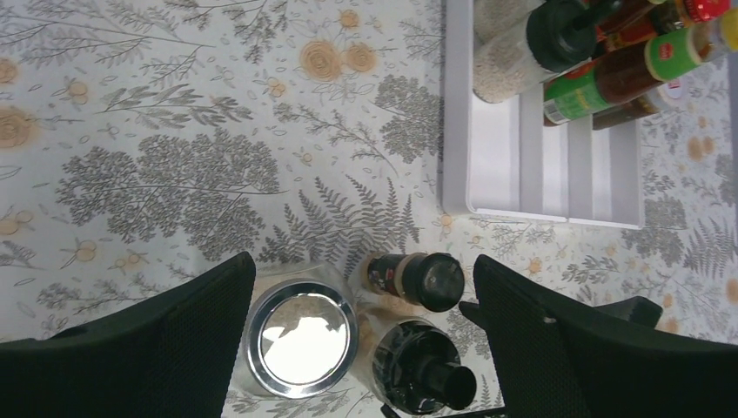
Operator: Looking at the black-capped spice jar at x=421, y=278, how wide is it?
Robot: 3.5 centimeters
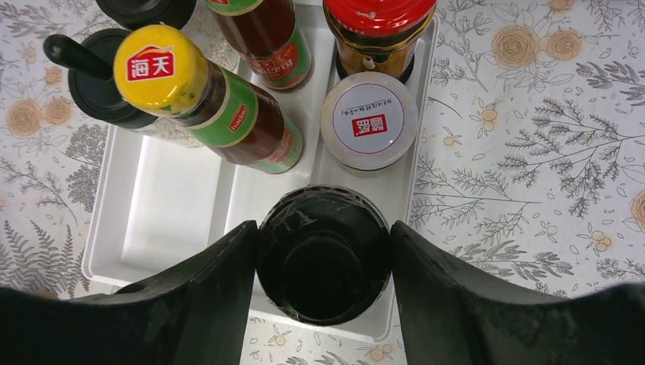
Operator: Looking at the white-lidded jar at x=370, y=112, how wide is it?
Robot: 6.1 centimeters
